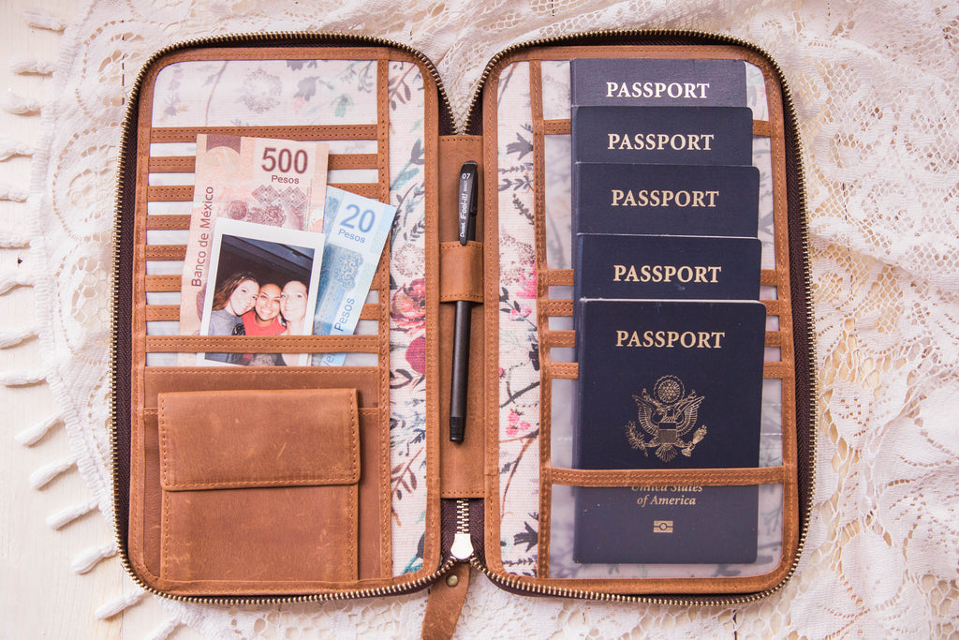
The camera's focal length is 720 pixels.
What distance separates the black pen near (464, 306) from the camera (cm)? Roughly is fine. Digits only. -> 34
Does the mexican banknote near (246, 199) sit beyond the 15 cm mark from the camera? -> yes
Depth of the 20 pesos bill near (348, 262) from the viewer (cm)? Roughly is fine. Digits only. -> 34
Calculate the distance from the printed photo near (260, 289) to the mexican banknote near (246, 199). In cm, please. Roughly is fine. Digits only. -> 4
